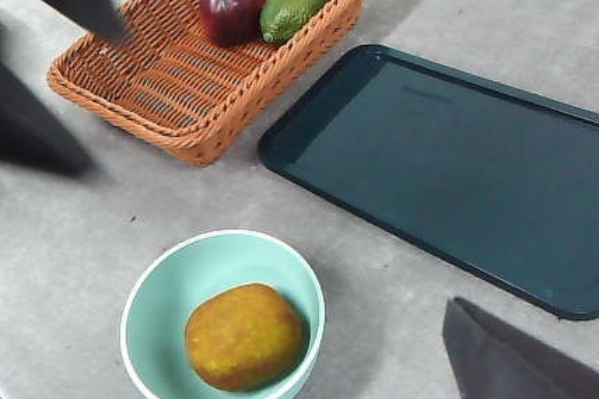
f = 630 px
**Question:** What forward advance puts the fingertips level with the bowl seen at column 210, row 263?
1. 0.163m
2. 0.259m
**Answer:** 2

